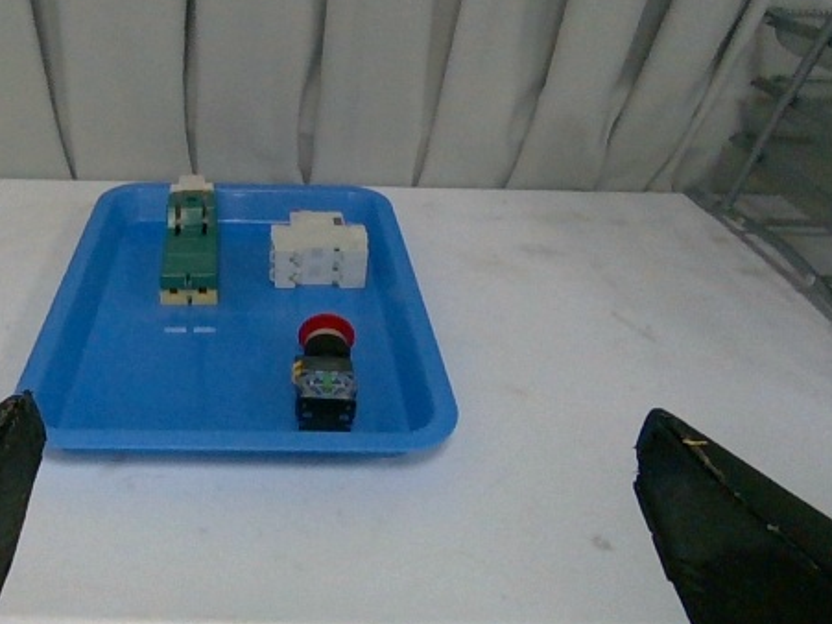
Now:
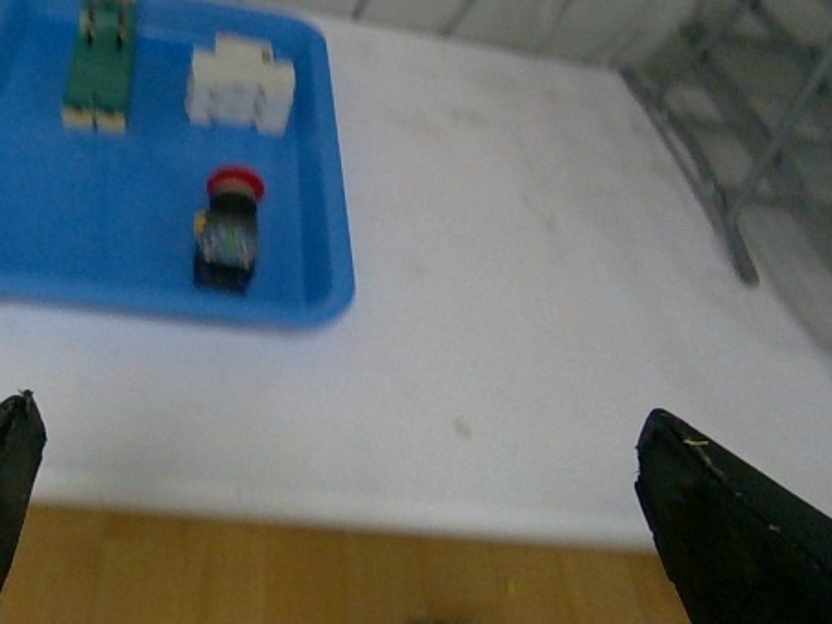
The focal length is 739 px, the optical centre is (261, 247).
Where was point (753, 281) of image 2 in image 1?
out of view
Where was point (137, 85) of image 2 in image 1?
[224, 265]
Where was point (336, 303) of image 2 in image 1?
[441, 426]
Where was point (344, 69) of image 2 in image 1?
[412, 227]
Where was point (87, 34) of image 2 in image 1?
[175, 226]
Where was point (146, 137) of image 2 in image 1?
[238, 307]
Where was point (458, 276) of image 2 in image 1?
[563, 393]
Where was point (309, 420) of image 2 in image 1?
[434, 546]
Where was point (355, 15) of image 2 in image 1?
[414, 183]
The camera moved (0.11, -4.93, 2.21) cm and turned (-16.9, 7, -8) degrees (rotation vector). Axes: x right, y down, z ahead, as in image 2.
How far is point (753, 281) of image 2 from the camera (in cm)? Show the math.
In image 1: out of view, so can't triangulate
Depth by eye ≈ 56.2 cm
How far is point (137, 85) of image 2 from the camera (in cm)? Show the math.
In image 1: (224, 265)
Lens distortion: small
With the camera's turn undone = (224, 265) rotated by (16.9, -7, 8) degrees = (142, 29)
Shift in y = 29 - 85 = -56 px
Pixels from centre = 29 - 247 = -218 px
Depth = (focal length * move down - pixels from centre * move ahead) / shift = (739 * (-4.93) - (-218) * 2.21) / (-56) = (-3643.27 - (-481.78)) / (-56) = -3161.49 / (-56) = 56.5 cm
